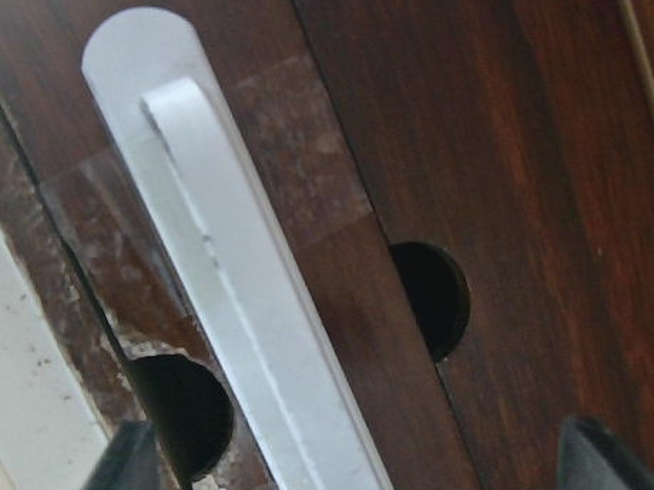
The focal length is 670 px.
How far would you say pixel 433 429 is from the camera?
19.8 cm

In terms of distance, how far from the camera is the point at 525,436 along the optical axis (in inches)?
8.22

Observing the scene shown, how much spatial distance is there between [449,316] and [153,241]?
3.52 inches

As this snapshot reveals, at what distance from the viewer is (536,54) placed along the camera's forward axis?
199mm

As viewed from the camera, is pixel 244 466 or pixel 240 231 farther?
pixel 244 466

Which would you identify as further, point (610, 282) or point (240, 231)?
point (610, 282)

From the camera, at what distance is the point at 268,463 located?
0.18 meters

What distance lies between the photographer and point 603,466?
0.398ft

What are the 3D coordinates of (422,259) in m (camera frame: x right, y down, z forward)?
(0.028, 0.004, 0.196)

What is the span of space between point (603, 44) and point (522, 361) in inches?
3.90

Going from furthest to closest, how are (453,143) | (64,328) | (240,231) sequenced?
(453,143)
(64,328)
(240,231)

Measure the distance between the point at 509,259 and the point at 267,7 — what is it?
0.10m

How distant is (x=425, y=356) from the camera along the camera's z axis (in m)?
0.20

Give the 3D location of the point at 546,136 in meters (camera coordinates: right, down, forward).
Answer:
(0.066, -0.033, 0.202)

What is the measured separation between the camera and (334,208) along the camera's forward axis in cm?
18.4

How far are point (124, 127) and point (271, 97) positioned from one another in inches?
1.53

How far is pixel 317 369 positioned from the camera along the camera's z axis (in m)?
0.15

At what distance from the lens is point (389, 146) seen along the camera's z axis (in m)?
0.19

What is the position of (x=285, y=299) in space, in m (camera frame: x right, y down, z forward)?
(-0.009, 0.012, 0.146)

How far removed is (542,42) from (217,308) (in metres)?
0.12

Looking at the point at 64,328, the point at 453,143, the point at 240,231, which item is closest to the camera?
the point at 240,231

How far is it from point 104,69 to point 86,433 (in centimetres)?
9.6

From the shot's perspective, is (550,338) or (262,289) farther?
(550,338)
